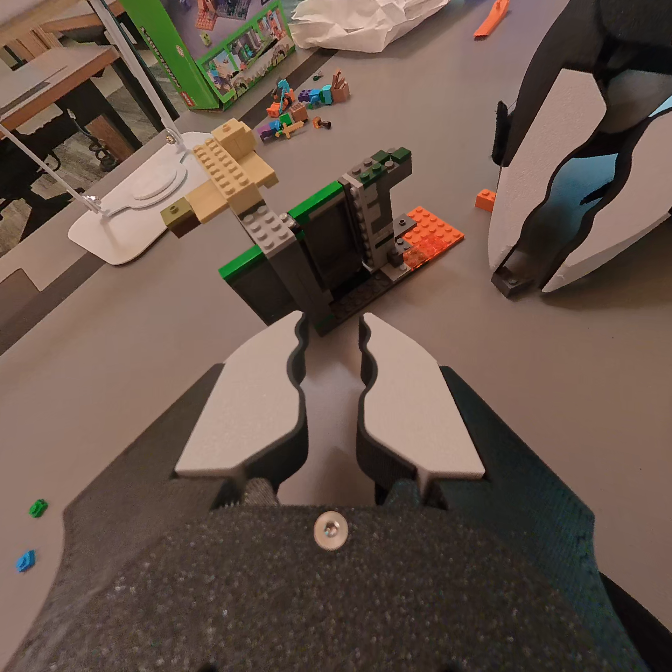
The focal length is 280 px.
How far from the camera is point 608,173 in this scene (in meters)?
0.203

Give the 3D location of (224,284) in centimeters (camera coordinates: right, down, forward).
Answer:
(-9.8, -4.5, 25.0)

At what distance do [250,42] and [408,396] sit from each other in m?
0.592

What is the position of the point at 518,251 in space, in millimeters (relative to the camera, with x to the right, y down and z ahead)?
(124, -57, 191)

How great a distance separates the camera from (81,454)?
203mm

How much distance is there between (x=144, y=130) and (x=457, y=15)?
3.022 m

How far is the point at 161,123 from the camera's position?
1.569 meters

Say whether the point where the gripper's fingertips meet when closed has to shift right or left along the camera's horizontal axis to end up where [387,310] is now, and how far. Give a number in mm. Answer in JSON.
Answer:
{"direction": "right", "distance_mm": 37}

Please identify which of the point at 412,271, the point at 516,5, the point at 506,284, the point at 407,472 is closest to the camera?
the point at 407,472

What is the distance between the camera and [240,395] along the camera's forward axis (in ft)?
0.265

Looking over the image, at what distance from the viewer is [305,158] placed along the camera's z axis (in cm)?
31.4

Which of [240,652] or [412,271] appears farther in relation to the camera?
[412,271]

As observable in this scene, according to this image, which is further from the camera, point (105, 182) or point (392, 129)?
point (105, 182)

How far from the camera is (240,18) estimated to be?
0.404 m

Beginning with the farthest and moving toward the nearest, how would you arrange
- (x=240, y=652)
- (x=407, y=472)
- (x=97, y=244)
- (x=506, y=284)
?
(x=97, y=244) → (x=506, y=284) → (x=407, y=472) → (x=240, y=652)

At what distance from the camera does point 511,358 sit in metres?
0.161

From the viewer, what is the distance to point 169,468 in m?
0.062

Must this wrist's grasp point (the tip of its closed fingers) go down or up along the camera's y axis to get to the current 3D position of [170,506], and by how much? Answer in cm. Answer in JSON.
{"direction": "down", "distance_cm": 4.3}

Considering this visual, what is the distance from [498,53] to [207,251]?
386mm

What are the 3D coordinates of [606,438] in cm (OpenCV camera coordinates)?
(12.7, 4.8, 13.3)

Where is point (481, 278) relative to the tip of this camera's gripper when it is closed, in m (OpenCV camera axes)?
(0.099, -0.030, 0.046)

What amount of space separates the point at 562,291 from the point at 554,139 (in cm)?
8.3

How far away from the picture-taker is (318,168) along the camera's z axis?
298mm

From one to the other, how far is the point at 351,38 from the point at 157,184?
329 millimetres

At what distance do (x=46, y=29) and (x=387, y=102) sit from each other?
2131 millimetres

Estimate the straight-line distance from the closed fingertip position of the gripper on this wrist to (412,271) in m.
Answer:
0.089

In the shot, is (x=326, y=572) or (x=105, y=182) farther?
(x=105, y=182)
